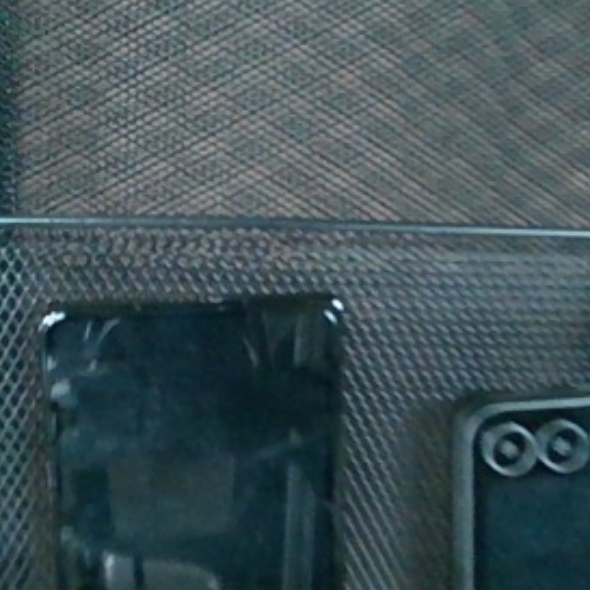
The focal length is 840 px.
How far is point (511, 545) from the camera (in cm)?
20.7
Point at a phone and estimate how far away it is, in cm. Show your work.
Location: (193, 411)
Opposite edges: (59, 578), (336, 578)
Size in the image = 336 - 59 = 277 px
True size ≈ 6.8 cm
Depth = focal length · true size / size in the image = 840 · 6.8 / 277 = 20.6 cm
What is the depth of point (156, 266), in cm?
19.8
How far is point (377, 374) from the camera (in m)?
0.20
